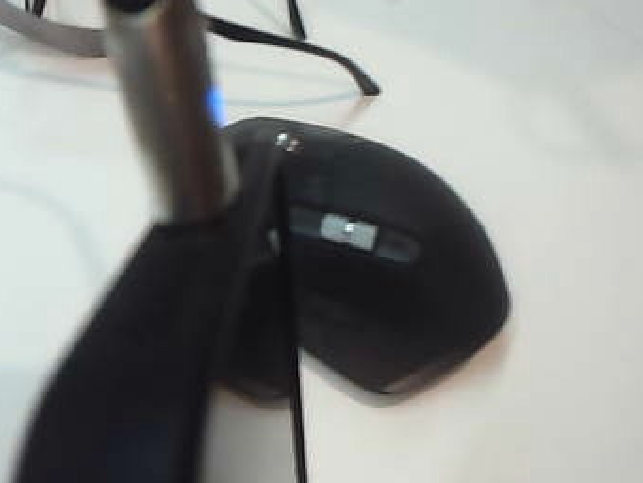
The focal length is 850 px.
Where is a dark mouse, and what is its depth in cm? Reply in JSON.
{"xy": [400, 285], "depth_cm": 26.5}
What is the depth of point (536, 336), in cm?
32.2
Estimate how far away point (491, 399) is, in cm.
29.5
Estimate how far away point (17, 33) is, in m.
0.314
